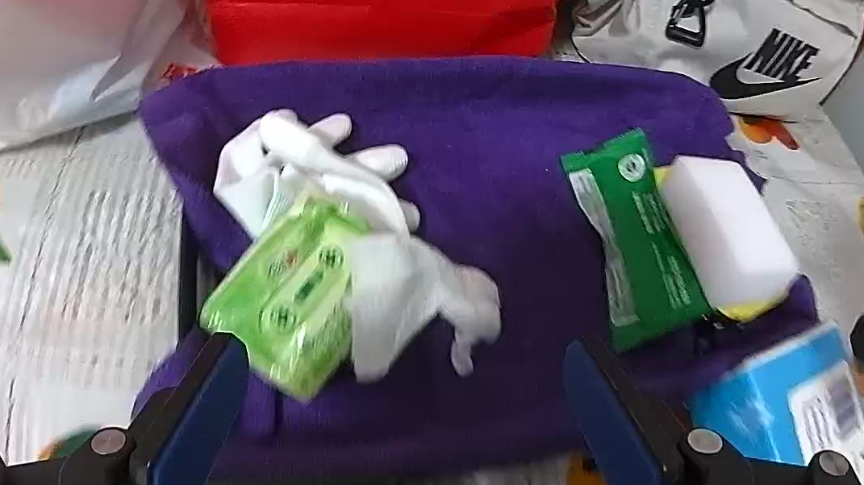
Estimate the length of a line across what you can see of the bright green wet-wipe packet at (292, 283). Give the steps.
Real size ≈ 4.7 cm
Edges: (247, 253), (350, 322)
Apparent size = √((350 - 247)² + (322 - 253)²) = 124 px
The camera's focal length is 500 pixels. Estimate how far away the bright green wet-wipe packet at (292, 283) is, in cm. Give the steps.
Depth = focal length · real size / apparent size = 500 · 4.7 / 124 = 19.0 cm
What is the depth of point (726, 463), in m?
0.062
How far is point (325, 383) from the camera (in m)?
0.200
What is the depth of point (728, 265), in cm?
19.8
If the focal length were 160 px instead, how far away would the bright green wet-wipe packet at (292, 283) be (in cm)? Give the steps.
Depth = focal length · real size / apparent size = 160 · 4.7 / 124 = 6.1 cm
